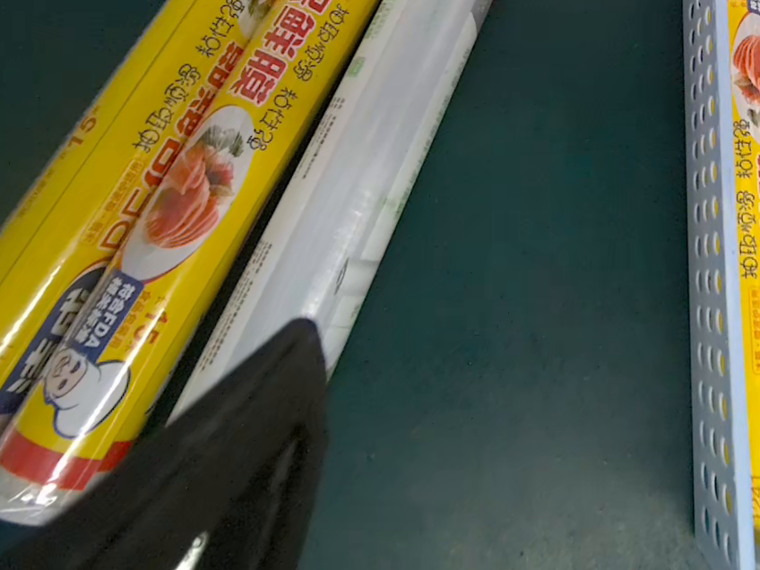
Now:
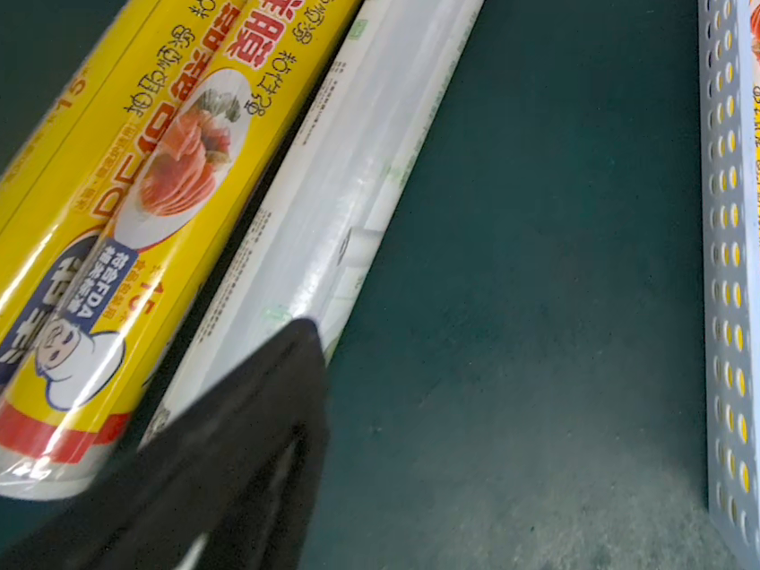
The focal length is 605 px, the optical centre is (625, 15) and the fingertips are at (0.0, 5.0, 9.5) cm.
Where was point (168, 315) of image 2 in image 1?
[172, 345]
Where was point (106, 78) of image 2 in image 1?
[115, 115]
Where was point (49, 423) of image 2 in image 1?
[56, 450]
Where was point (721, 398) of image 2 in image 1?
[706, 422]
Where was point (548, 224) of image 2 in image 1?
[538, 254]
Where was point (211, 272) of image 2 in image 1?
[212, 302]
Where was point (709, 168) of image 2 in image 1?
[693, 198]
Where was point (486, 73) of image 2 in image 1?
[478, 107]
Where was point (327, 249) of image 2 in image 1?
[325, 279]
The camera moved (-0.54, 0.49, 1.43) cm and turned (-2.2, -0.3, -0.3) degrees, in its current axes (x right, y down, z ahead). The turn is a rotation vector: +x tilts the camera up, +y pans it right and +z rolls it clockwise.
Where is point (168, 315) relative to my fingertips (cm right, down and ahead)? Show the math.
In image 1: (172, 345)
Lens distortion: small, but non-square pixels can throw off triangulation
Depth ≈ 22.5 cm
Right of the camera ≈ -17.0 cm
Down from the camera ≈ 10.5 cm
From the fingertips = (right, down, depth) − fingertips = (-17.0, 10.5, 22.5) − (0.0, 5.0, 9.5) = (-17.0, 5.5, 13.0) cm
Is that point where the fingertips would close? no
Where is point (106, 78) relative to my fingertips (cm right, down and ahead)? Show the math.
In image 1: (115, 115)
Lens distortion: small, but non-square pixels can throw off triangulation
Depth ≈ 23.7 cm
Right of the camera ≈ -20.4 cm
Down from the camera ≈ 2.3 cm
From the fingertips = (right, down, depth) − fingertips = (-20.4, 2.3, 23.7) − (0.0, 5.0, 9.5) = (-20.4, -2.7, 14.2) cm
Is that point where the fingertips would close? no
